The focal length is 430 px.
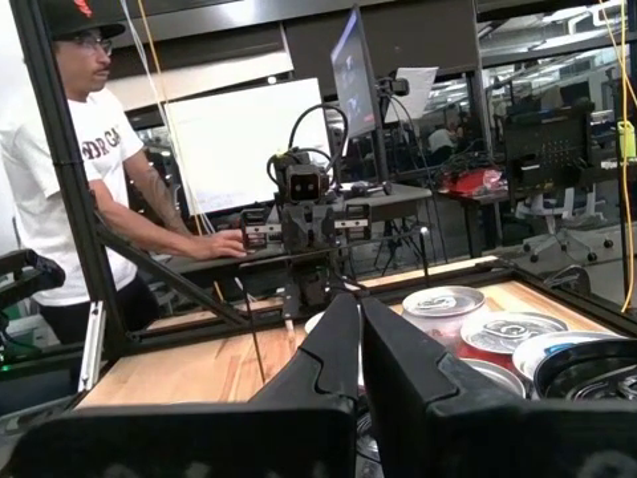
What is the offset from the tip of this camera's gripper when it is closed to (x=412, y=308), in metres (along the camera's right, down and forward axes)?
(0.050, 0.028, 0.177)

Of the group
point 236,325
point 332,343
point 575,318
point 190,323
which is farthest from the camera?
point 190,323

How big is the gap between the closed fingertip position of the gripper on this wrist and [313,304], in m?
0.680

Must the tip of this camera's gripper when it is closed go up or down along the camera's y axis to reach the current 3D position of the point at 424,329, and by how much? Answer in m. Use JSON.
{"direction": "down", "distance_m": 0.038}

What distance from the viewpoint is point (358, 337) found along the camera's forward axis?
81mm

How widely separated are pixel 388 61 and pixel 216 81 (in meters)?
1.397

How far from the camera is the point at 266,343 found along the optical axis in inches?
28.01

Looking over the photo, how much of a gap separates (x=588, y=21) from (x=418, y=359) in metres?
4.658

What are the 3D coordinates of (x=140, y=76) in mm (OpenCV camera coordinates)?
(-1487, -1355, 3592)

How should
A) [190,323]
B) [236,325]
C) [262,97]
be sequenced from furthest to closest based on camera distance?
[262,97] > [190,323] > [236,325]

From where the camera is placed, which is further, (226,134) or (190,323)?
(226,134)

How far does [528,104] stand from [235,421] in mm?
4303

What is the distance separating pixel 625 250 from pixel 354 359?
2.757m

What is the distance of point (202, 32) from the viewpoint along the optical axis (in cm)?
329.7

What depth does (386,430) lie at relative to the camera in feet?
0.256

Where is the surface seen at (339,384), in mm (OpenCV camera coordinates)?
(3, 21, 62)

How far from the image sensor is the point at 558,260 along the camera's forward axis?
11.045 ft

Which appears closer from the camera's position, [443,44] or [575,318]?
[575,318]

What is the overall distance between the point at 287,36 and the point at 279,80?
0.335 m

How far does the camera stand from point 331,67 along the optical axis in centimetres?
336.8

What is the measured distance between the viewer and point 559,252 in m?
3.443

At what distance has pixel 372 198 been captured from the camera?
1.229m

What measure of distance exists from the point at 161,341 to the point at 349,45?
101.2 cm

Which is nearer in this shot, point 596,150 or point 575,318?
point 575,318

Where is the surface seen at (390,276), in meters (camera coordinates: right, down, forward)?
(0.160, 0.083, 0.946)

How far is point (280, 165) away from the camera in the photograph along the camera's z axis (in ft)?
2.167

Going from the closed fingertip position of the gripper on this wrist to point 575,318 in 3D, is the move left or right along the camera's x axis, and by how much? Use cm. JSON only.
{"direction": "right", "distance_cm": 34.2}
